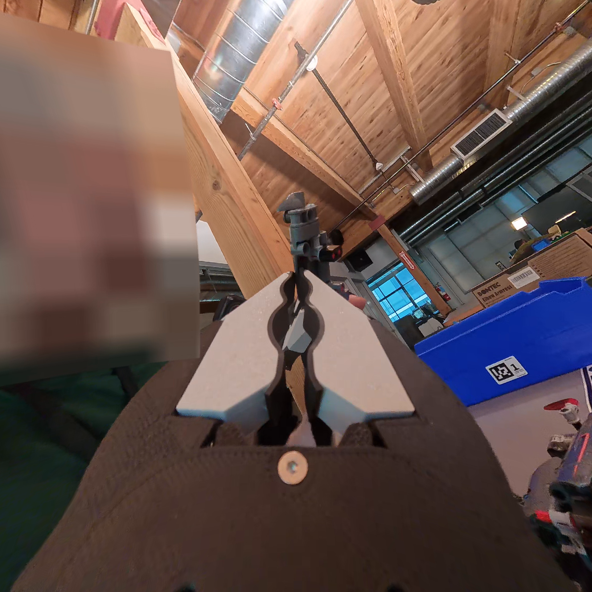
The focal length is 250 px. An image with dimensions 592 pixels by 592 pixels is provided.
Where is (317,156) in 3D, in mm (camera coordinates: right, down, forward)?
(302, -1971, 3501)

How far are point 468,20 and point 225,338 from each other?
4612mm

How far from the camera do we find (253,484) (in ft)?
0.154

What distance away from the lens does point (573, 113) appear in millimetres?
4119

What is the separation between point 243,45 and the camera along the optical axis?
1.390 meters

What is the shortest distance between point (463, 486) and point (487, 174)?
21.351 ft

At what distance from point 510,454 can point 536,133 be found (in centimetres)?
624.1

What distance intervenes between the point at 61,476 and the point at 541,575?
0.294 metres

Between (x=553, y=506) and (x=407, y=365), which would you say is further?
(x=553, y=506)

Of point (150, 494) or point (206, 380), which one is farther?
point (206, 380)

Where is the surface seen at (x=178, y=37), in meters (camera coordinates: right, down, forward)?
(-0.746, -1.642, 1.576)

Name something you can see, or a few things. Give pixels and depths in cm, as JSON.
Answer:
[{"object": "blue plastic bin", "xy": [499, 339], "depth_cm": 36.8}, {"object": "lego assembly", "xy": [302, 237], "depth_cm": 13.0}, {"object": "partly built model", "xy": [564, 474], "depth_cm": 12.3}]

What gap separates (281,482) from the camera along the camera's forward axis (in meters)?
0.047

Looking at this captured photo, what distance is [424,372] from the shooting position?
75 mm

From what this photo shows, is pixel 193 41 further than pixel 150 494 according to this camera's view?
Yes

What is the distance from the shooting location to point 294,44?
221.8 cm

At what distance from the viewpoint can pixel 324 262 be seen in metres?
0.147

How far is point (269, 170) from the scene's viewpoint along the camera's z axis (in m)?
3.326
